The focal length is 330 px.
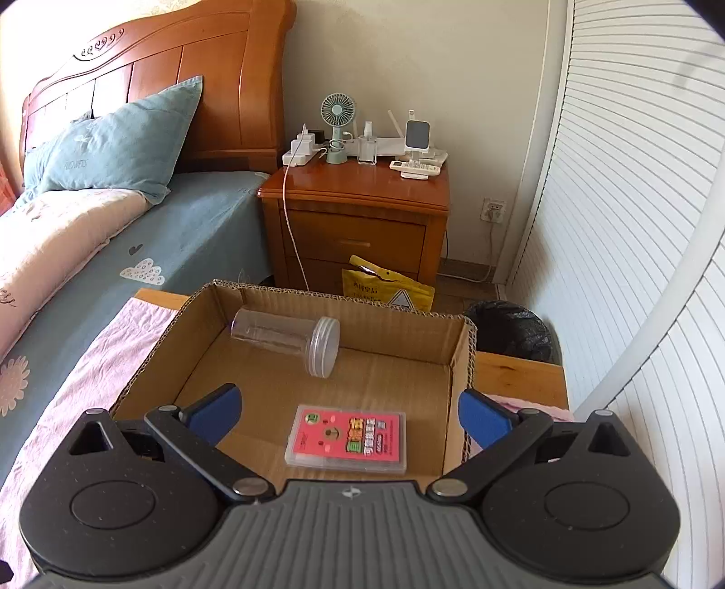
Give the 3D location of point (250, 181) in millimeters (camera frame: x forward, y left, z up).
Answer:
(874, 286, 362)

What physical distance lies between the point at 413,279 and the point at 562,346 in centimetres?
43.6

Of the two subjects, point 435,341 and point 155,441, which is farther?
point 435,341

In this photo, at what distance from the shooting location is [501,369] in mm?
322

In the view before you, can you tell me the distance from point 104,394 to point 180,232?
0.496 m

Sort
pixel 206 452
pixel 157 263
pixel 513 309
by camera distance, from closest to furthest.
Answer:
1. pixel 206 452
2. pixel 157 263
3. pixel 513 309

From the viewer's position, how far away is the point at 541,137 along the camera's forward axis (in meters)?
0.856

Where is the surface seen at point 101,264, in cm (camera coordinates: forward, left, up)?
(60.8, 56.9, 10.4)

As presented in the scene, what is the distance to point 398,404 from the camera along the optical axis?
0.281 metres

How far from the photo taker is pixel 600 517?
0.039 meters

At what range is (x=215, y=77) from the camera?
789 mm

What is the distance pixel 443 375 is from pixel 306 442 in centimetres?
14.0

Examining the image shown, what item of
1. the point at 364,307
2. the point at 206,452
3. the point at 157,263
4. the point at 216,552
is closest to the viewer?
the point at 216,552

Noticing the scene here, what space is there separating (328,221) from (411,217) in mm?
204

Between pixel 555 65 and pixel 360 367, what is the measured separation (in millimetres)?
1065

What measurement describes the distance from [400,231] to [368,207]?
9.9cm

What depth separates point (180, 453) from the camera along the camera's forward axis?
65mm

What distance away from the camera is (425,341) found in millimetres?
296

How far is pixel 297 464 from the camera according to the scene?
0.761 feet

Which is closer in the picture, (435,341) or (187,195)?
(435,341)

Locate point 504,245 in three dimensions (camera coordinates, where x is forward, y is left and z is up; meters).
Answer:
(1.162, -0.569, 0.242)

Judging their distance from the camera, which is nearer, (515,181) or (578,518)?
(578,518)

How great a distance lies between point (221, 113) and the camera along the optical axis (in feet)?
2.782
